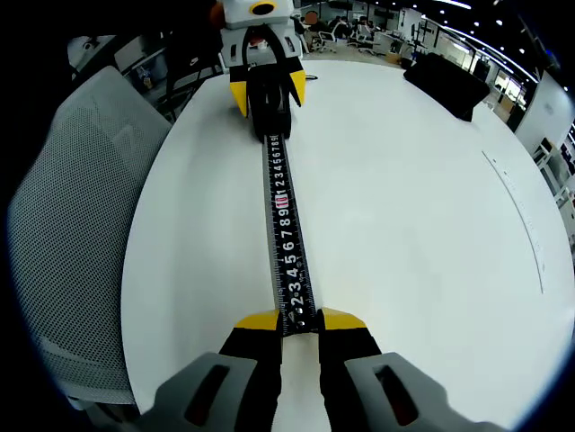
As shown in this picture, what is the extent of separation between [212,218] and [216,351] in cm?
11.8

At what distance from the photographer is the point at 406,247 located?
14.3cm

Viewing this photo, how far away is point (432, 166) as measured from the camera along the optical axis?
18.8 centimetres

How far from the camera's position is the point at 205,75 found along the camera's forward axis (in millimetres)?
729

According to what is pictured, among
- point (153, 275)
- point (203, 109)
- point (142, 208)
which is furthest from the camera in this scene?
point (203, 109)

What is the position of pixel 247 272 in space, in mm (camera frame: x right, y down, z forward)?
(-37, 40, 142)

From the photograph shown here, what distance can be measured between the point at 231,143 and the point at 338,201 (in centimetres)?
15.5

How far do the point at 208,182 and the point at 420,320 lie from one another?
24.2cm

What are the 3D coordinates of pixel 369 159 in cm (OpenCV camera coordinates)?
(8.3, -6.8, 19.4)

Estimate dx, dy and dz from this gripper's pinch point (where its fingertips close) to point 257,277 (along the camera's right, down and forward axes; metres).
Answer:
(-0.033, -0.018, 0.015)

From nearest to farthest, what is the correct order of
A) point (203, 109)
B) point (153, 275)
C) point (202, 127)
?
point (153, 275), point (202, 127), point (203, 109)

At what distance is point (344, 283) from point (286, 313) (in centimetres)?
4.9

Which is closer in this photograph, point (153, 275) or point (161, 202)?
point (153, 275)

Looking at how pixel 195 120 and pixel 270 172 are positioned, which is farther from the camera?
pixel 195 120

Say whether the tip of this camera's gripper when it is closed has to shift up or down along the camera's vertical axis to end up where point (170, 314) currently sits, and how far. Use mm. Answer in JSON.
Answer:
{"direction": "down", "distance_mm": 19}

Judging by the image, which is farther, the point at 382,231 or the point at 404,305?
the point at 382,231

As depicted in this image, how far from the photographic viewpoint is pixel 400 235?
15.0 cm

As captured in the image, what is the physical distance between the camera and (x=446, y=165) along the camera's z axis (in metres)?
0.19

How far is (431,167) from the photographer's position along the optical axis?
0.19 metres

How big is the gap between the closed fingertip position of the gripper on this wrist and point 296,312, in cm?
1.0

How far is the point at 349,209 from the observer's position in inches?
6.48

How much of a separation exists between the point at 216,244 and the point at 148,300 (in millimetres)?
92

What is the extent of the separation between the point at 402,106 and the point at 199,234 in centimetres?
37.6

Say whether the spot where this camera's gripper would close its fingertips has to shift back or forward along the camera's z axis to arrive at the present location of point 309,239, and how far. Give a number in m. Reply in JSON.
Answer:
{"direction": "forward", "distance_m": 0.027}

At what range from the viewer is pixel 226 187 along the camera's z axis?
0.607 feet

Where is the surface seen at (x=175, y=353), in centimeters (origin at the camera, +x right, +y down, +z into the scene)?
(-10.0, 11.1, 10.7)

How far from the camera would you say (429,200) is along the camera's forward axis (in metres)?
0.17
